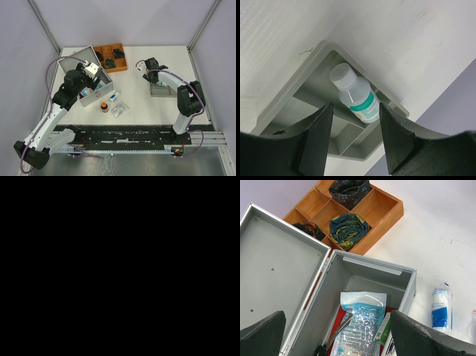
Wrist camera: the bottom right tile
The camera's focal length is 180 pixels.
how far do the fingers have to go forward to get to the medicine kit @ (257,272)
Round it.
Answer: approximately 0.16 m
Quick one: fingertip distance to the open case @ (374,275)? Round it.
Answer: approximately 0.25 m
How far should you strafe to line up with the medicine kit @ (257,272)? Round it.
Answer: 0.15 m left
